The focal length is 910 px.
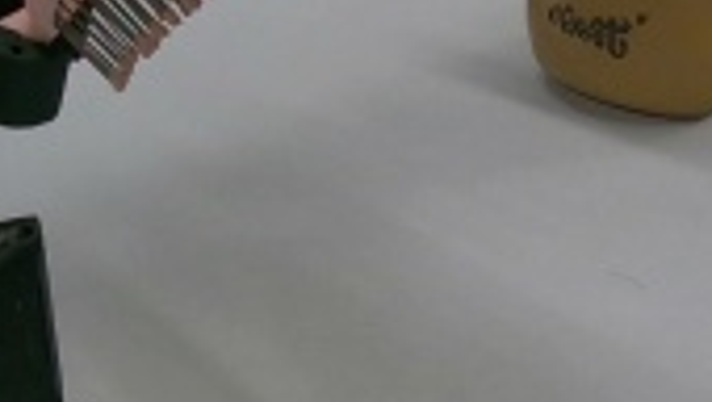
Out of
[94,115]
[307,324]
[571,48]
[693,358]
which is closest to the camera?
[693,358]

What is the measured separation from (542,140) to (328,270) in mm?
84

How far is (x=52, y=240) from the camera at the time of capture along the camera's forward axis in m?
0.332

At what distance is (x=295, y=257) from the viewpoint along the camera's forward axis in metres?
0.288

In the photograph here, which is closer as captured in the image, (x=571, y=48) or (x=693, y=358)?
(x=693, y=358)

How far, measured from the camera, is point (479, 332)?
0.243 m

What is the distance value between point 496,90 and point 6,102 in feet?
0.579

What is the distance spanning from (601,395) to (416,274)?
0.070 metres

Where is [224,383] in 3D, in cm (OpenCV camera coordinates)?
(-3.6, 5.0, 25.5)

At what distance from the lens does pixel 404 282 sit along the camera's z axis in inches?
10.48

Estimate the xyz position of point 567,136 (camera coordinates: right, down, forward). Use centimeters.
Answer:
(7.1, -2.2, 29.9)

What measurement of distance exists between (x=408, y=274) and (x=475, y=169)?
0.163ft

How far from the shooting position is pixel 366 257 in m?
0.279

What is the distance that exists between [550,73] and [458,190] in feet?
0.190

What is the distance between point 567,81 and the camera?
307mm

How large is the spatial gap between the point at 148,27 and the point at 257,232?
11.2cm

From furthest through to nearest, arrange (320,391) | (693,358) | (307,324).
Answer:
(307,324) → (320,391) → (693,358)

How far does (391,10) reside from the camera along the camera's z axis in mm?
401

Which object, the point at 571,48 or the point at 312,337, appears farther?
the point at 571,48

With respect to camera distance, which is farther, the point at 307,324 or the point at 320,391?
the point at 307,324

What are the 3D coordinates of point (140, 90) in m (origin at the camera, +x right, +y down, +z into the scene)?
(-0.093, -0.049, 0.404)

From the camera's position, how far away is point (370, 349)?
250mm

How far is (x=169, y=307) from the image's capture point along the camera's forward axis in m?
0.286
